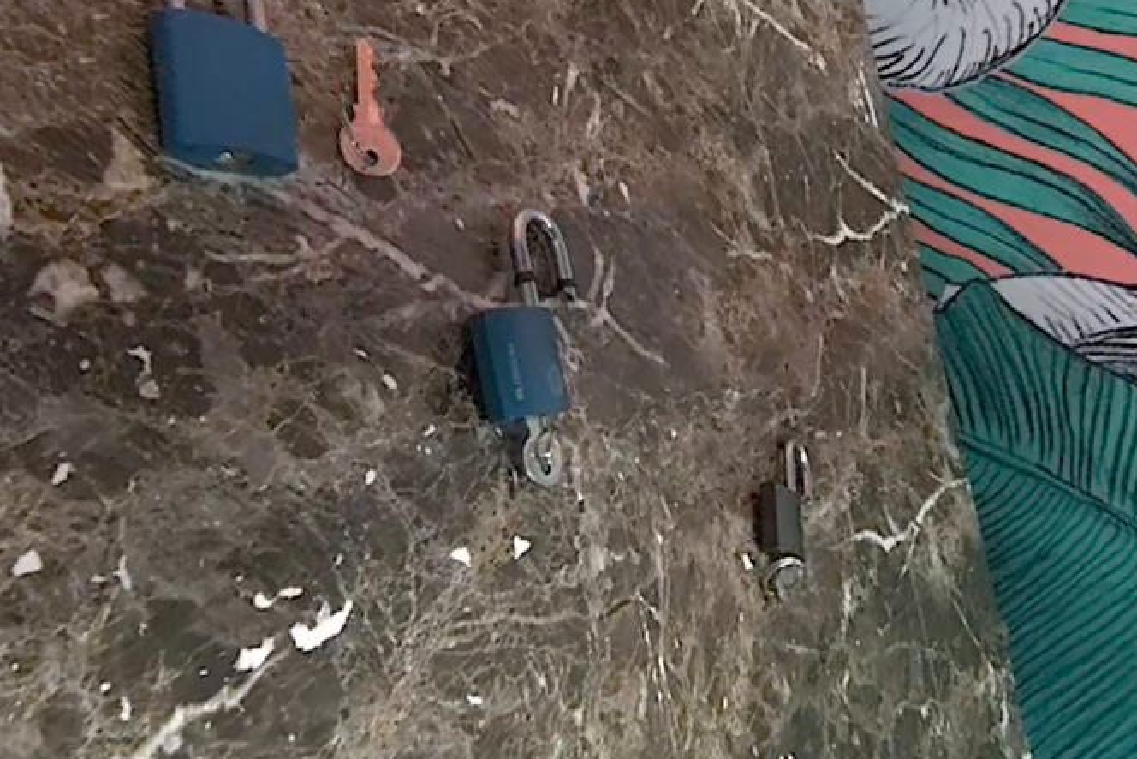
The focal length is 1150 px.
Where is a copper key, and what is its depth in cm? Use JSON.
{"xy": [370, 149], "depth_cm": 35.8}
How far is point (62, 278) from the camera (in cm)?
26.7
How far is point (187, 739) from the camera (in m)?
0.267
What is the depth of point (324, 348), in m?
0.328
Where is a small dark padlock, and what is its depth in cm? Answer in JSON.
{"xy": [223, 64], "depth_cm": 30.4}
